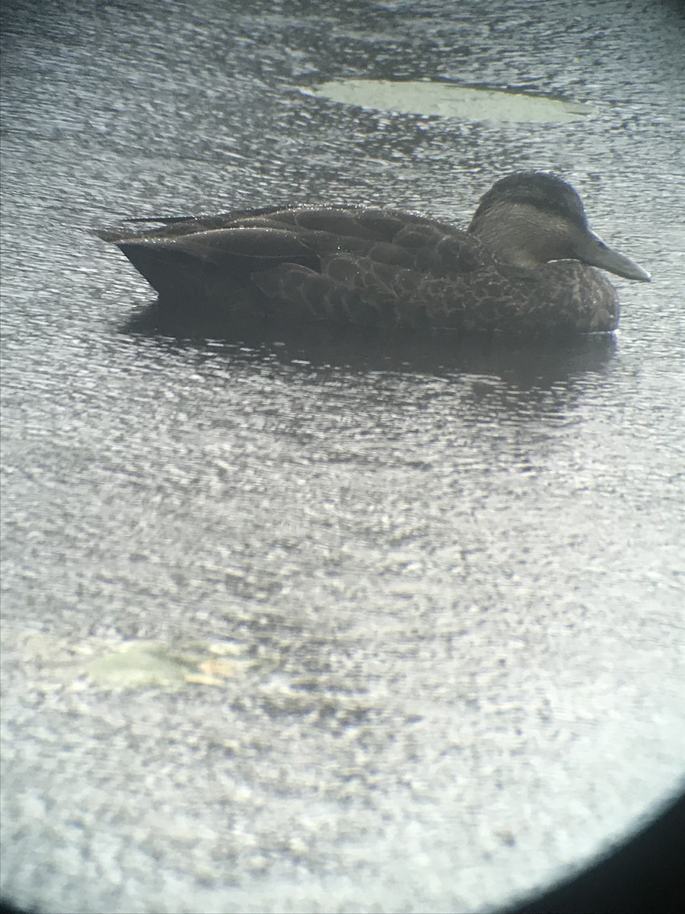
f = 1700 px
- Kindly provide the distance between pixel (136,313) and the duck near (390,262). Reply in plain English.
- As the crow flies, pixel (136,313) to the duck near (390,262) is 0.21 meters.
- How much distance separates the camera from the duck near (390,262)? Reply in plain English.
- In this image, the depth of the duck near (390,262) is roughly 1.39 meters.
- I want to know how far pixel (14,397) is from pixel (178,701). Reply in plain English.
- Pixel (178,701) lies at a distance from pixel (14,397) of about 0.36 meters.
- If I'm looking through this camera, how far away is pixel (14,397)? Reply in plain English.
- The camera depth at pixel (14,397) is 1.22 meters.
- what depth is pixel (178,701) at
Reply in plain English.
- The distance from the camera to pixel (178,701) is 0.94 meters.
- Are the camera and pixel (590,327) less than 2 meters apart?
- yes
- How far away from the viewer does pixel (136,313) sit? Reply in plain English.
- Pixel (136,313) has a depth from the camera of 1.39 meters.
